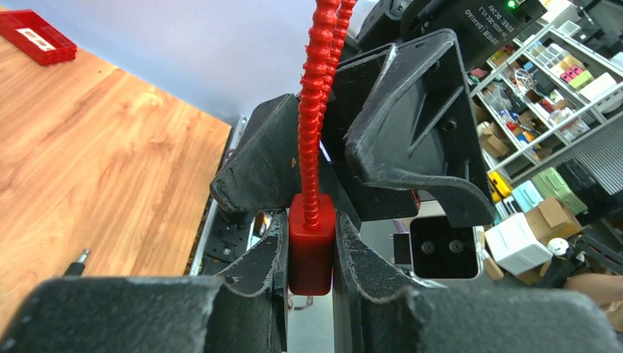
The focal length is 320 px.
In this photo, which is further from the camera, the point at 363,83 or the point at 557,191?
the point at 557,191

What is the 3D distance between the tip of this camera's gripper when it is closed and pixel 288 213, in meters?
0.01

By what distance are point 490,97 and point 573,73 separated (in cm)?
103.0

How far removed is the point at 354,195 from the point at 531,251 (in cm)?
339.6

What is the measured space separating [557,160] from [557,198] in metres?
0.86

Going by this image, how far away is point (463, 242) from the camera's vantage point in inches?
7.96

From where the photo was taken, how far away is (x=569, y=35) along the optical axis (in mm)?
3961

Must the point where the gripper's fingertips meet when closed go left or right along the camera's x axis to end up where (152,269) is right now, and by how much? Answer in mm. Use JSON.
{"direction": "left", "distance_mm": 237}

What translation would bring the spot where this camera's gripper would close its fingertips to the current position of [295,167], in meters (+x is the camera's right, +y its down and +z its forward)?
(-0.009, -0.023, 0.004)

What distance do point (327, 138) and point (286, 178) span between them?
55 mm

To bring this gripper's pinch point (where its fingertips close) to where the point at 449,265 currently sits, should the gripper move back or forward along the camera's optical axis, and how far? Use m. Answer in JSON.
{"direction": "forward", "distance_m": 0.056}

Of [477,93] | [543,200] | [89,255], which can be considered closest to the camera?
[89,255]

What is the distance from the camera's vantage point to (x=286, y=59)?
0.71 m

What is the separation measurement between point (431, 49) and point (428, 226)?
12.9cm

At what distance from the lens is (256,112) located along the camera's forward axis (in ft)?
0.52

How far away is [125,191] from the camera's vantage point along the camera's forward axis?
1.652 ft

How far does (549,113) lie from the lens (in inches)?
151.15

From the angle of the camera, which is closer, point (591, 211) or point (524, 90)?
point (591, 211)

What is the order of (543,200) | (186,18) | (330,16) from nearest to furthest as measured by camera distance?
(330,16) → (186,18) → (543,200)

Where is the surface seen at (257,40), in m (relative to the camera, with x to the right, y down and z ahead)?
(-0.128, -0.297, 0.679)

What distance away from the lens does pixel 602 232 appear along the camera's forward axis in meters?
3.98

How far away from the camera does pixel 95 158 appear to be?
50.6 cm

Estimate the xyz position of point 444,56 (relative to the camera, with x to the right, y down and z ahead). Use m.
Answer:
(0.051, -0.049, 0.126)

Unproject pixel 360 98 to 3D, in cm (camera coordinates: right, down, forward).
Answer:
(2.1, -4.0, 15.7)

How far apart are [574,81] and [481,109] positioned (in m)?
1.20

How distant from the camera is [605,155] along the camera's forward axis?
3.38 m

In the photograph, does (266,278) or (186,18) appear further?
(186,18)
